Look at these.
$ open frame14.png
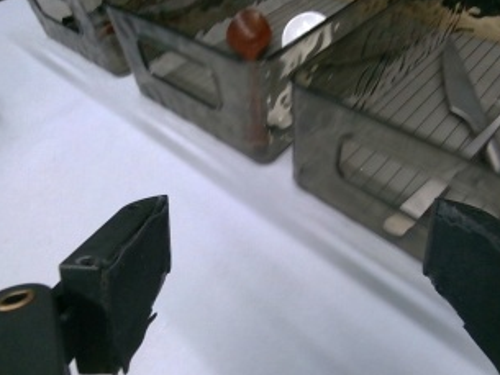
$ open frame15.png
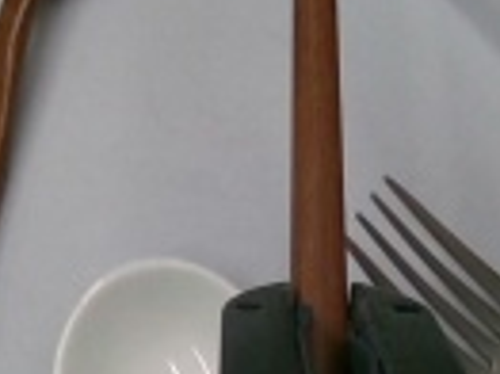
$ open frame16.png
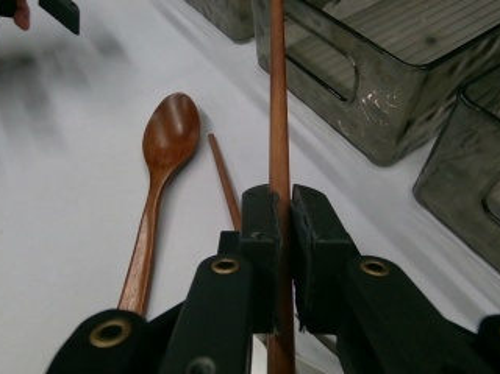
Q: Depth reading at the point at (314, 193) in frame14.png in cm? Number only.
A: 21.6
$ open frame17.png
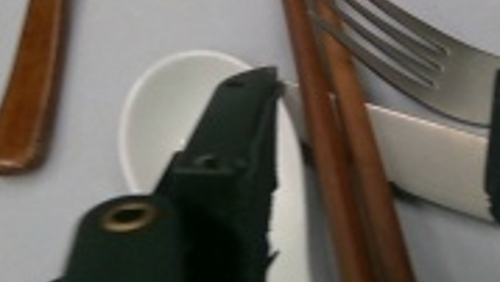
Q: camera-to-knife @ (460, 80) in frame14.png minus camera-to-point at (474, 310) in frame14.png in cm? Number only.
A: 19.4
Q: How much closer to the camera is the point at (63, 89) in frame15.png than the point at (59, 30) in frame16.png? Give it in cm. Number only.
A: 15.6
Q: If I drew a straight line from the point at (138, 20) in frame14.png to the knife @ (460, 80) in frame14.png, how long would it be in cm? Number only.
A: 24.0
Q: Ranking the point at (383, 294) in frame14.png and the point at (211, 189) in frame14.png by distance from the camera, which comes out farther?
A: point at (211, 189) in frame14.png
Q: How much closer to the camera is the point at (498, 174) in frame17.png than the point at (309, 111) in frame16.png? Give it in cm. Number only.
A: 16.3
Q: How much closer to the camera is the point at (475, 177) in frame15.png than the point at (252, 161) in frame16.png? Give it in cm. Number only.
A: 4.5
